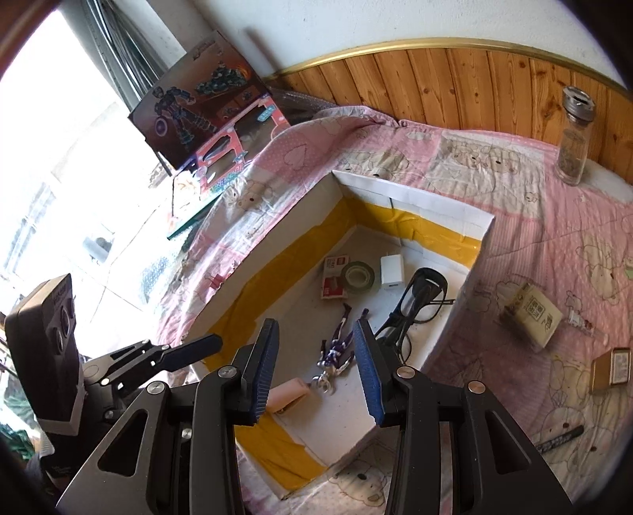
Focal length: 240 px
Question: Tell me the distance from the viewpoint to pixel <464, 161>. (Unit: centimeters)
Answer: 39.1 cm

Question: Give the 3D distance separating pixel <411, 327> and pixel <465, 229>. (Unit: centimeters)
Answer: 13.4 cm

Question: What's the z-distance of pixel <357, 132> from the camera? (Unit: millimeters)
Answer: 590 mm

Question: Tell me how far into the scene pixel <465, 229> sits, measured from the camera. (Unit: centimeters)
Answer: 22.2 cm

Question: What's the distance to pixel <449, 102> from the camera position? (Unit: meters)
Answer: 0.406 m

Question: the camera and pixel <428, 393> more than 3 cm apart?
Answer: yes

